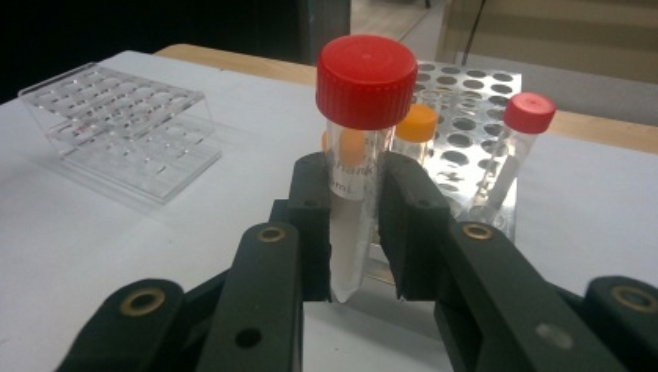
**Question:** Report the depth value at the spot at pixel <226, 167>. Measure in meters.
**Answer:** 0.342m.

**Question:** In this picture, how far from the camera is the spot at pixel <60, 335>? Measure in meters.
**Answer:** 0.219m.

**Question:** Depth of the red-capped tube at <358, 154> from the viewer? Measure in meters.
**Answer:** 0.072m.

